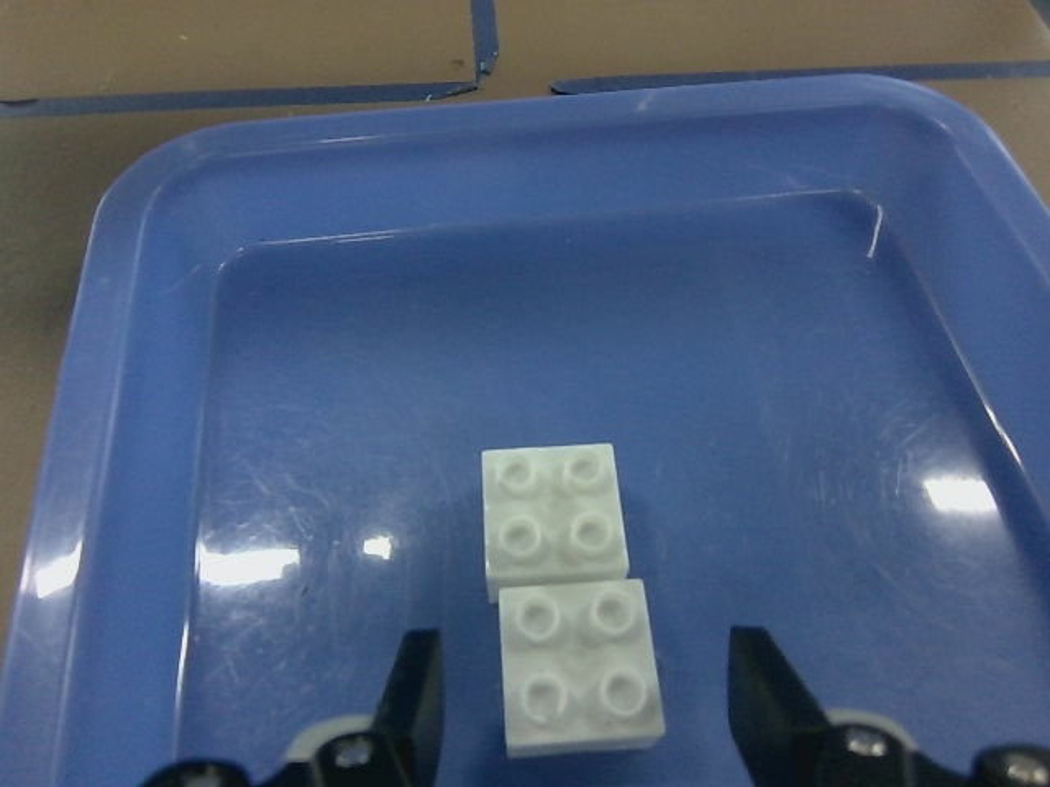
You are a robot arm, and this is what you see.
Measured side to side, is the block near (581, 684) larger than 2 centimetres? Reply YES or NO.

YES.

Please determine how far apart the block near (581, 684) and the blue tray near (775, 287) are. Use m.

About 0.149 metres.

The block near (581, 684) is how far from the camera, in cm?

About 16.5 centimetres.

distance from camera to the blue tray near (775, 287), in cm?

About 25.3 centimetres.

